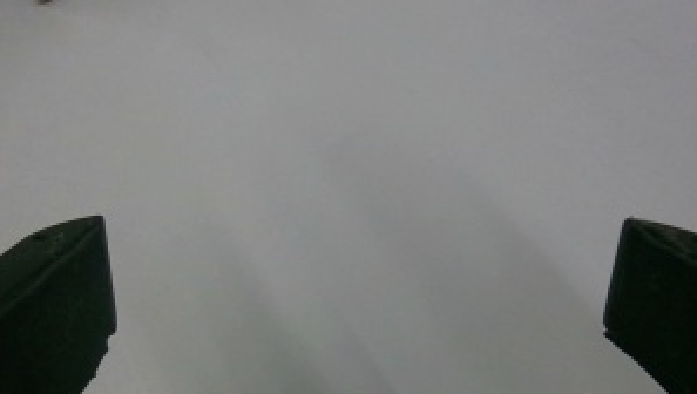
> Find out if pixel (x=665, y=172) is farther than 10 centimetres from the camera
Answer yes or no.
yes
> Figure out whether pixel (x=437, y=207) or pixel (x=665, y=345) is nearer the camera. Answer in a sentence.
From the camera's viewpoint, the closer of pixel (x=665, y=345) and pixel (x=437, y=207) is pixel (x=665, y=345).
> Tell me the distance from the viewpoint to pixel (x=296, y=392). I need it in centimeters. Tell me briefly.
The camera is separated from pixel (x=296, y=392) by 15.1 centimetres.
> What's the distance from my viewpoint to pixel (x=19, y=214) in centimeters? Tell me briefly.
The distance between the lens and pixel (x=19, y=214) is 17.7 centimetres.
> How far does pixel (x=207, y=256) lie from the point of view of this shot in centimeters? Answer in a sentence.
The distance between the camera and pixel (x=207, y=256) comes out to 17.2 centimetres.
